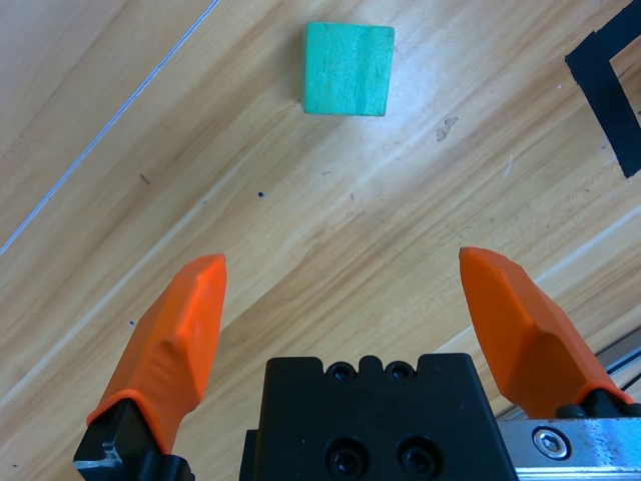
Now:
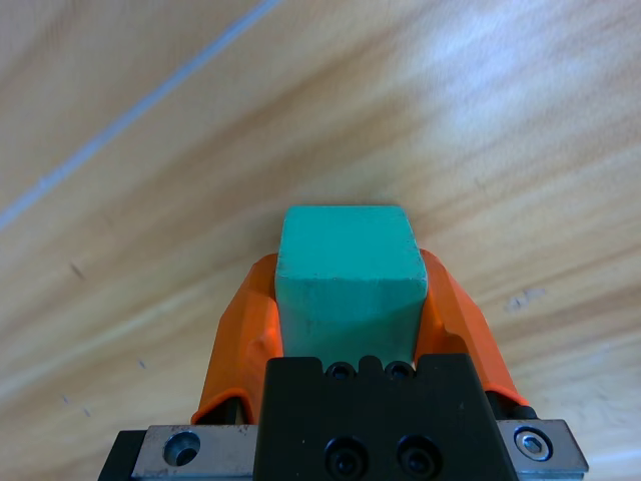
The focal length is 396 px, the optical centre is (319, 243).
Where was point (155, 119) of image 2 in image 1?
[194, 42]
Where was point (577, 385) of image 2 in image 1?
[506, 197]
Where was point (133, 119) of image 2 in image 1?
[181, 45]
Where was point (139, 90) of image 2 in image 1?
[184, 24]
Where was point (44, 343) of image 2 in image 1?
[116, 260]
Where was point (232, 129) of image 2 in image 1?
[242, 40]
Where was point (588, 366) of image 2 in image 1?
[507, 177]
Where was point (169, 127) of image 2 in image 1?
[203, 46]
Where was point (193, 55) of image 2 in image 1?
out of view
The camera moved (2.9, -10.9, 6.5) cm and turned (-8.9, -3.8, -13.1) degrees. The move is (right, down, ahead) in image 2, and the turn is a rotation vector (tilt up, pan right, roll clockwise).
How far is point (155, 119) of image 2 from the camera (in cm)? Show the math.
In image 1: (194, 42)
Lens distortion: small
Without the rotation = (194, 42) rotated by (8.9, 3.8, 13.1) degrees = (271, -61)
Shift in y = -61 - 119 = -180 px
Pixels from centre = -61 - 243 = -304 px
Depth = (focal length × move down - pixels from centre × move ahead) / shift = (396 × (-10.9) - (-304) × 6.5) / (-180) = (-4316.4 - (-1976)) / (-180) = -2340.4 / (-180) = 13.0 cm
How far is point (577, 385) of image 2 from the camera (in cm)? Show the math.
In image 1: (506, 197)
Lens distortion: small
Without the rotation = (506, 197) rotated by (8.9, 3.8, 13.1) degrees = (557, 181)
Shift in y = 181 - 385 = -204 px
Pixels from centre = 181 - 243 = -62 px
Depth = (focal length × move down - pixels from centre × move ahead) / shift = (396 × (-10.9) - (-62) × 6.5) / (-204) = (-4316.4 - (-403)) / (-204) = -3913.4 / (-204) = 19.2 cm
